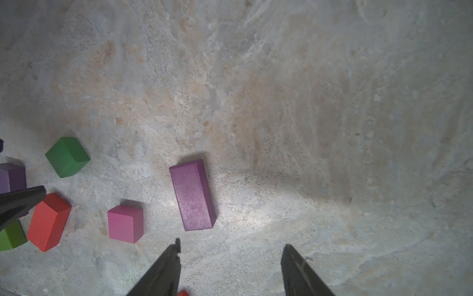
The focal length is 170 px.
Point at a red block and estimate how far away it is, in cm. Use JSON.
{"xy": [53, 209], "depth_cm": 18.9}
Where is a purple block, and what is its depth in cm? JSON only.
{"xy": [188, 174], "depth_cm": 15.0}
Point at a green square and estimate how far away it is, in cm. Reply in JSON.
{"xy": [68, 157], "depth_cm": 17.5}
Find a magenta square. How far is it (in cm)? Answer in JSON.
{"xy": [125, 217], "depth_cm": 16.9}
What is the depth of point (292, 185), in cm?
14.8
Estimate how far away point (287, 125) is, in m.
0.142
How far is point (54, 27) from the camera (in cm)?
17.2
